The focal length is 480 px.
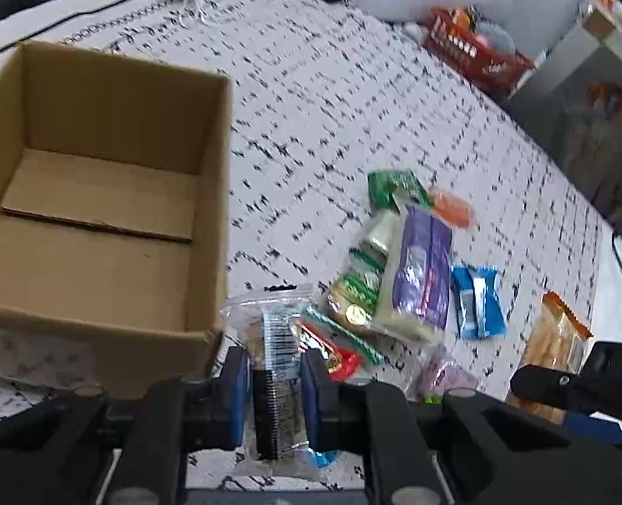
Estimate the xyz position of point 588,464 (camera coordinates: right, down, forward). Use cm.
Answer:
(4.6, 3.4, 6.3)

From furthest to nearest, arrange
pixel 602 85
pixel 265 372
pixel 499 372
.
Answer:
pixel 602 85, pixel 499 372, pixel 265 372

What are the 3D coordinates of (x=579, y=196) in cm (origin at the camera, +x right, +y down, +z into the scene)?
(38.1, -7.7, 60.1)

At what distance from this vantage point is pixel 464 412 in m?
0.087

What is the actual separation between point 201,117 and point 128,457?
0.287 m

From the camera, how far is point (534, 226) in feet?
1.666

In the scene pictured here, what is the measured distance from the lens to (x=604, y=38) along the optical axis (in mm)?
492

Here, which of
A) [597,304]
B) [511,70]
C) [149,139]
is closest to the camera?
[149,139]

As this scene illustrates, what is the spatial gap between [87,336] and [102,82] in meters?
0.194

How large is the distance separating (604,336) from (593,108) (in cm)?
56.8

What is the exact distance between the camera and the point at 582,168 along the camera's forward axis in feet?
2.802

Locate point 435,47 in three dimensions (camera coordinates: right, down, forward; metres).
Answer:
(0.192, -0.308, 0.664)

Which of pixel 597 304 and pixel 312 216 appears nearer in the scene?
pixel 312 216

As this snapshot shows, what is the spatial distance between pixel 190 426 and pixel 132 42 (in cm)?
45.7

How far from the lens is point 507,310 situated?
41.3cm

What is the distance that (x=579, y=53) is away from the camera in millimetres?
547

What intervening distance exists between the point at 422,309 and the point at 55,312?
0.229 metres

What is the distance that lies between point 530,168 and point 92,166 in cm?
52.0

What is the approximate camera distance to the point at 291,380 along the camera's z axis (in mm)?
134

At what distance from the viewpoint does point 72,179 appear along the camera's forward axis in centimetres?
31.5

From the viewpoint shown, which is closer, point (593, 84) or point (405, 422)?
point (405, 422)

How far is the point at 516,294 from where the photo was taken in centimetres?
43.0

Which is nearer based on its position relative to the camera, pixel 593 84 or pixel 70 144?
pixel 70 144
